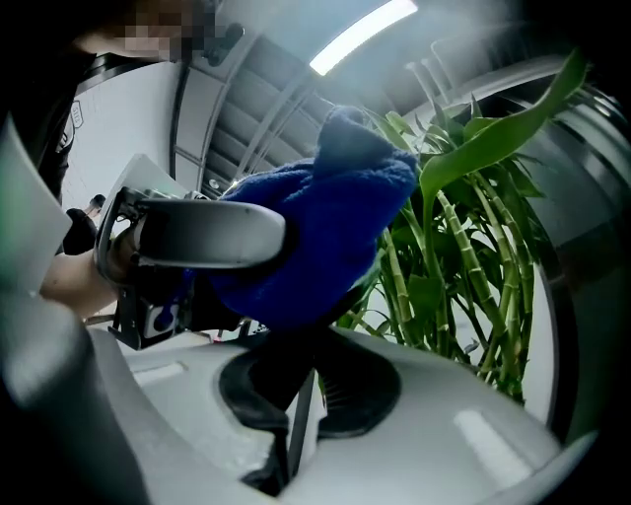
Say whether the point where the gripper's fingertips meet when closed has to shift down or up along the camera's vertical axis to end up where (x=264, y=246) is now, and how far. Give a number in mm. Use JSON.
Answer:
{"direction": "up", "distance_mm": 55}

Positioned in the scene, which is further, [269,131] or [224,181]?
[224,181]

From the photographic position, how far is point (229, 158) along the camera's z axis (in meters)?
2.11

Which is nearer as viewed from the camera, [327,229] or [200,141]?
[327,229]

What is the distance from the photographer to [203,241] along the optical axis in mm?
61

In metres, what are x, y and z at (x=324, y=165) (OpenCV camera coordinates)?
(0.004, -0.043, 0.067)

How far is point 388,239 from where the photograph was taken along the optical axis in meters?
0.23

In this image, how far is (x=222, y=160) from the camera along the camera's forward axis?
6.981ft

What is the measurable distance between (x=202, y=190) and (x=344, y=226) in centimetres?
397.2

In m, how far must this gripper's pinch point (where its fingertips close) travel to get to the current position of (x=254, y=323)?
2.28

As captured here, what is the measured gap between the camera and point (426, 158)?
0.22m

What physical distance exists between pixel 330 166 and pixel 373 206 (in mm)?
29

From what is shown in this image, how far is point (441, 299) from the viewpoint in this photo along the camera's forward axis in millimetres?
148

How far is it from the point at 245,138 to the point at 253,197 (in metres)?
2.65

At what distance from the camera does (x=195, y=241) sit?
6.1 centimetres

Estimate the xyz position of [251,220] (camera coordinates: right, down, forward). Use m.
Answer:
(-0.030, -0.014, 0.065)

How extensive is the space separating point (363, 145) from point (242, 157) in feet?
9.36

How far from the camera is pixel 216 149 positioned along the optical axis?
1956 millimetres

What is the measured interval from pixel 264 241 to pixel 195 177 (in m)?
3.21

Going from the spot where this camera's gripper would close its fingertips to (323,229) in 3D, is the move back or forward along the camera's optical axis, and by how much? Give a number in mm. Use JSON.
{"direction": "back", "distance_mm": 41}

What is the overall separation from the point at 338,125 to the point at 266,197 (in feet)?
0.17

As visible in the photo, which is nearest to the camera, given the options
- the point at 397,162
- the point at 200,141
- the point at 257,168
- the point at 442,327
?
the point at 397,162

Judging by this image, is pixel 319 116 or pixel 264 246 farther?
pixel 319 116

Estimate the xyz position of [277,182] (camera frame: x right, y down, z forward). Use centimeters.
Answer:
(-2.2, -3.8, 7.7)

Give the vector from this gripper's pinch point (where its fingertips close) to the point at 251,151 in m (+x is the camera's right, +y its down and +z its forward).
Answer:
(-0.984, -1.590, 1.816)

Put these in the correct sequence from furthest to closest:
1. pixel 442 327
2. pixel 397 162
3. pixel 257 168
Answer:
1. pixel 257 168
2. pixel 442 327
3. pixel 397 162

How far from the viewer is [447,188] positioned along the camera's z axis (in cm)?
20.0
